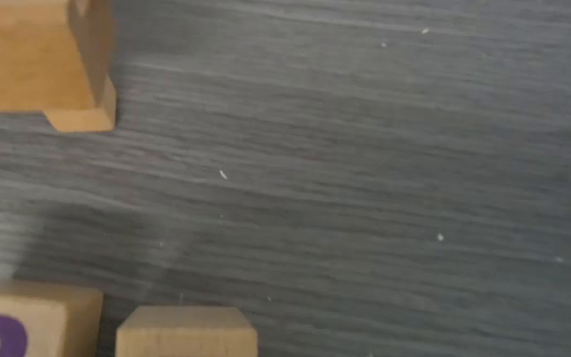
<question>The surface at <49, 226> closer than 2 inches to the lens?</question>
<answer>no</answer>
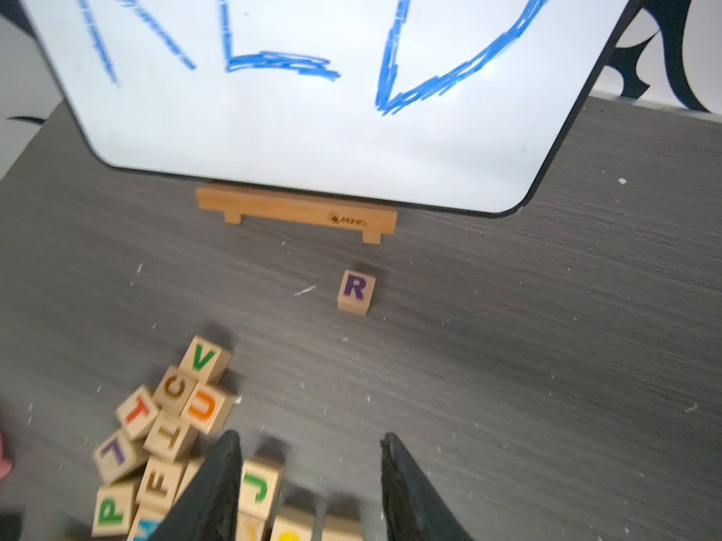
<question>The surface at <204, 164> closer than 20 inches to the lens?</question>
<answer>yes</answer>
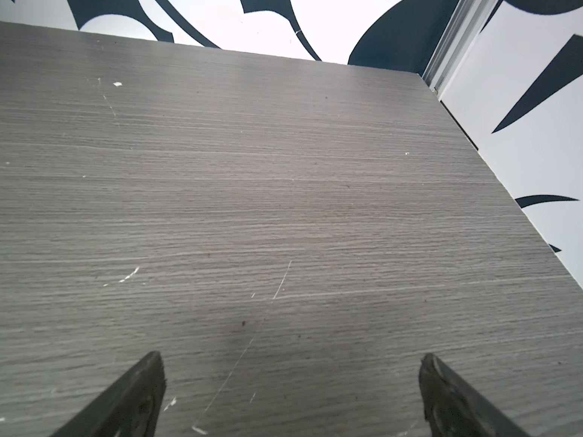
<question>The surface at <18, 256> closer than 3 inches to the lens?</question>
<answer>no</answer>
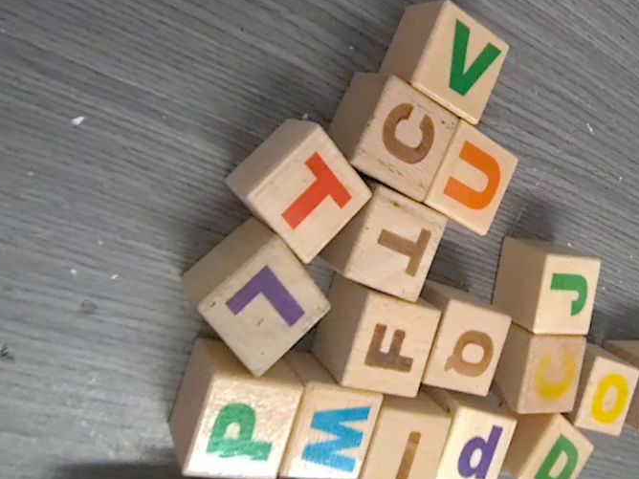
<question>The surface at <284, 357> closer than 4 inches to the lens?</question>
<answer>no</answer>
